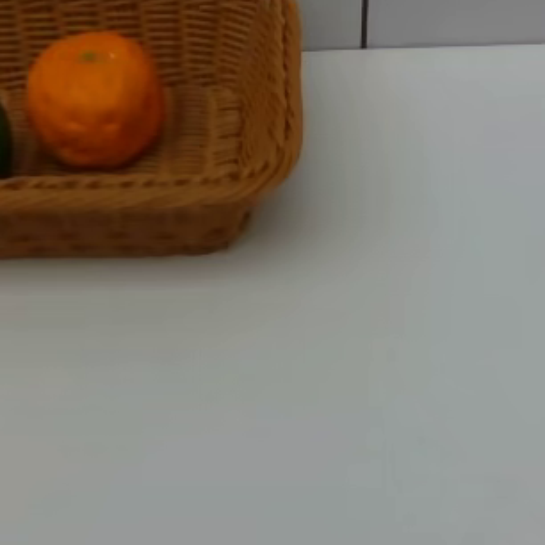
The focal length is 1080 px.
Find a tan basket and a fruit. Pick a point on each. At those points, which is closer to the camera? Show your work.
Tan basket: pixel (218, 31), depth ≈ 62.6 cm
Fruit: pixel (97, 98), depth ≈ 55.2 cm
Comparison: 55.2 < 62.6
Answer: fruit
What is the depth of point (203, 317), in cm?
52.0
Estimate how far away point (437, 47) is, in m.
0.669
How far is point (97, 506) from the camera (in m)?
0.448
